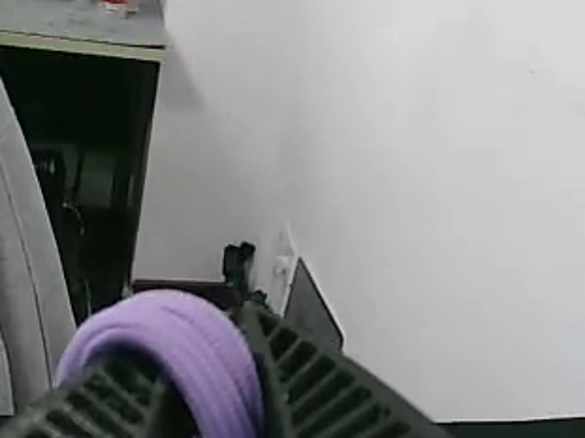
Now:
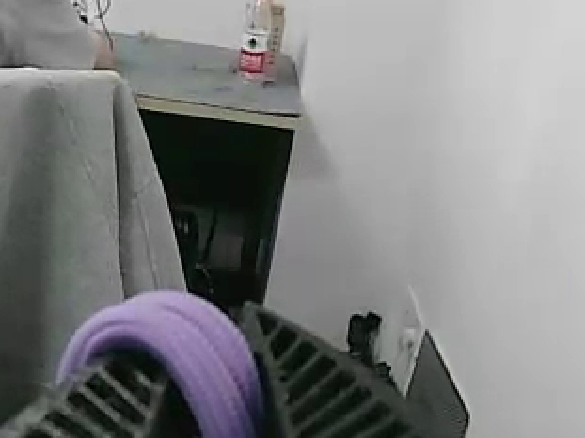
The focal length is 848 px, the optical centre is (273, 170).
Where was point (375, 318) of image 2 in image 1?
[248, 248]
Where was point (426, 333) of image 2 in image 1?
[299, 260]
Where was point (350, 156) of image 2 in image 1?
[218, 88]
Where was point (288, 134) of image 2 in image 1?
[154, 66]
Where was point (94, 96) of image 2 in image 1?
out of view
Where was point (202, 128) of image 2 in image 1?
[62, 62]
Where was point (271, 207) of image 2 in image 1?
[140, 142]
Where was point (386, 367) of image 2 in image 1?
[261, 295]
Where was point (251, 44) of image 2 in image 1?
out of view
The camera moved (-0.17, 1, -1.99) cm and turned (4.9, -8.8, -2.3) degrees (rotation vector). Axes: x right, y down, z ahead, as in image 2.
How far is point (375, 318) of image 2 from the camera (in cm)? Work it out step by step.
Match in image 1: (248, 248)
Lens distortion: small
Without the rotation = (248, 248) rotated by (-4.9, 8.8, 2.3) degrees = (375, 324)
Parallax in y = 324 - 318 = 6 px, too small to triangulate
Estimated depth ~ 191.3 cm
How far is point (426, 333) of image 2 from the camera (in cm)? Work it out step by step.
Match in image 1: (299, 260)
Lens distortion: small
Without the rotation = (299, 260) rotated by (-4.9, 8.8, 2.3) degrees = (427, 340)
Parallax in y = 340 - 333 = 7 px, too small to triangulate
Estimated depth ~ 157.8 cm
